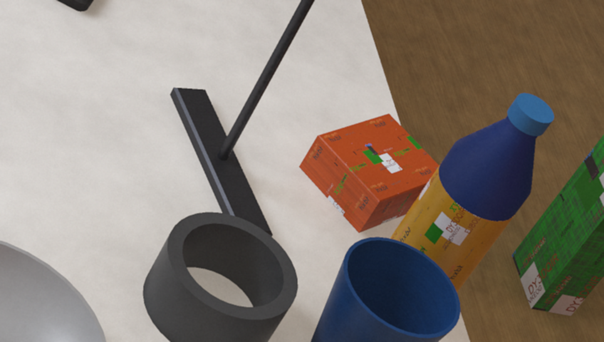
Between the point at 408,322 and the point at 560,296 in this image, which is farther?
the point at 560,296

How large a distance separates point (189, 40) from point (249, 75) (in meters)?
0.06

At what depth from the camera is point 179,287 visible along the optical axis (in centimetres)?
96.5

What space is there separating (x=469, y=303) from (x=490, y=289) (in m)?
0.07

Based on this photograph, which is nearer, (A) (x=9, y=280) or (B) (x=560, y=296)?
(A) (x=9, y=280)

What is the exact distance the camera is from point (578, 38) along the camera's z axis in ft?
11.26

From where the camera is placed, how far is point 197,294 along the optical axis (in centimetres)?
96.1

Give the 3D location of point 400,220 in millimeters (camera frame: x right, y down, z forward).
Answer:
(82, 41, 1195)

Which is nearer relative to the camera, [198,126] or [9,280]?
[9,280]

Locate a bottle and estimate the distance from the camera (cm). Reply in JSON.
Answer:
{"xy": [476, 190], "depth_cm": 101.9}

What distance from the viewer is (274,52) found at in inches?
41.97

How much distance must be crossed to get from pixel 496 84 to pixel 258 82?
6.837 feet

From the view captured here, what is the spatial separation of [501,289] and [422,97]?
515 millimetres

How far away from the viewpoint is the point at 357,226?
115.7 cm

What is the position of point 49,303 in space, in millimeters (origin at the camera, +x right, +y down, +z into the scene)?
(-164, 86, 936)

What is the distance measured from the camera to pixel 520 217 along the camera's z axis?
2795mm

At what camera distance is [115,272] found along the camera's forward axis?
3.319 ft

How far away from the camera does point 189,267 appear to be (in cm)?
104.7
